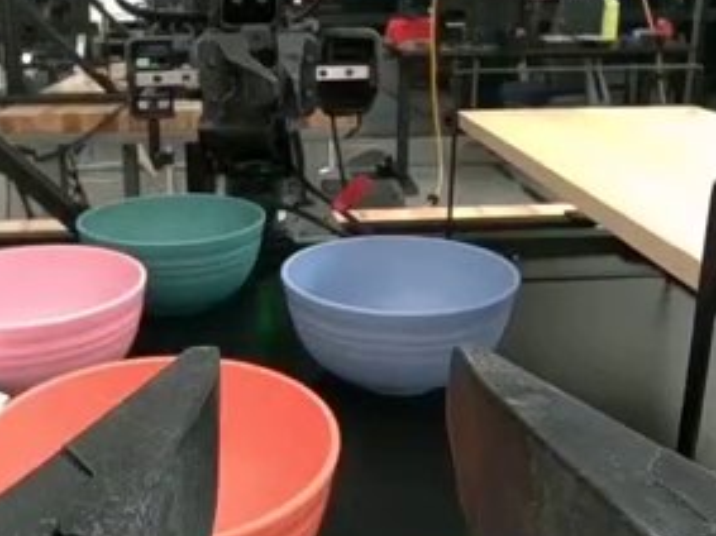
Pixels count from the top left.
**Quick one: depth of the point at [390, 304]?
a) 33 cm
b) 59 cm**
b)

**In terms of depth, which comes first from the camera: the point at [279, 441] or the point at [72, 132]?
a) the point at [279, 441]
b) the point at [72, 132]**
a)

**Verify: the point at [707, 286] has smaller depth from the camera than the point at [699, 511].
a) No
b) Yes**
a)

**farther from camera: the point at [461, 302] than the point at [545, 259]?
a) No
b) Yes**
a)

